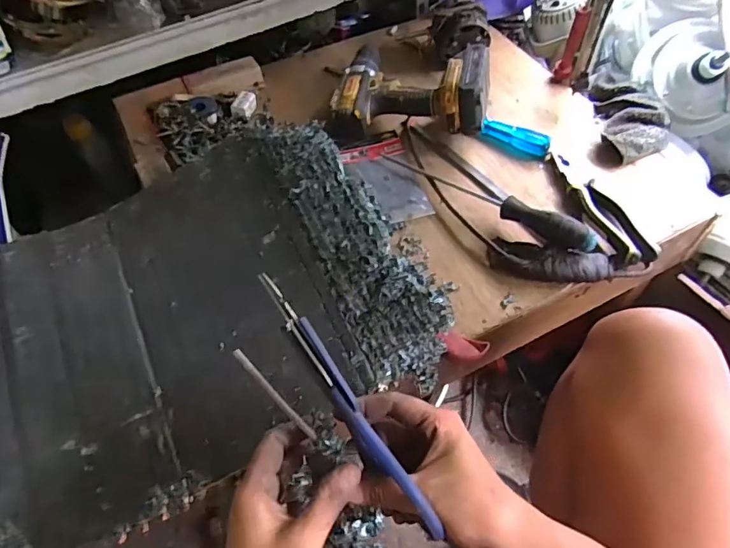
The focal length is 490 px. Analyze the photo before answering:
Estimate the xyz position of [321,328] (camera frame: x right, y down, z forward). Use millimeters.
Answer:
(-43, 53, 484)

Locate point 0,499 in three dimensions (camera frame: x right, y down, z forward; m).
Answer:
(-0.337, 0.209, 0.457)

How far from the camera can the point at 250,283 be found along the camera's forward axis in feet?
1.714

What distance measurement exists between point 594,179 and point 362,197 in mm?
312

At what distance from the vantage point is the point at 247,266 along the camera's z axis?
52.9cm

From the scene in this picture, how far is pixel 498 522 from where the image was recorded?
0.990 ft

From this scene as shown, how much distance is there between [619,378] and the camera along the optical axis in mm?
416

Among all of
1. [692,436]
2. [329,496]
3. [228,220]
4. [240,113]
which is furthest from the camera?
[240,113]

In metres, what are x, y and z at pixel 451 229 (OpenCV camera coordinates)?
(0.108, -0.056, 0.615)

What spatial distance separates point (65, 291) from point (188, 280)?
0.489 ft

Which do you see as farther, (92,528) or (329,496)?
(92,528)

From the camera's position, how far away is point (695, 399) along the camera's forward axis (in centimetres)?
39.2

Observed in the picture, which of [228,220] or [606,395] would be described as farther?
[228,220]

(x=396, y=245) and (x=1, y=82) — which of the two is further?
(x=1, y=82)

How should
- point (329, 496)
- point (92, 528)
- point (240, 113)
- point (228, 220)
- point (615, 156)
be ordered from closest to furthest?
point (329, 496)
point (92, 528)
point (228, 220)
point (615, 156)
point (240, 113)

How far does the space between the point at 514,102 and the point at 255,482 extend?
647mm

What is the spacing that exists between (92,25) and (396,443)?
2.553ft

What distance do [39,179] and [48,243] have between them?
51.2 cm

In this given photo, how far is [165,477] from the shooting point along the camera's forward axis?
0.471 metres

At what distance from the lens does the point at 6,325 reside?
0.538 meters

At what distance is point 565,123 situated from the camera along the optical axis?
0.719 m

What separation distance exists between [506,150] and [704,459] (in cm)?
44.7

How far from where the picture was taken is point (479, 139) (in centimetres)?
70.4
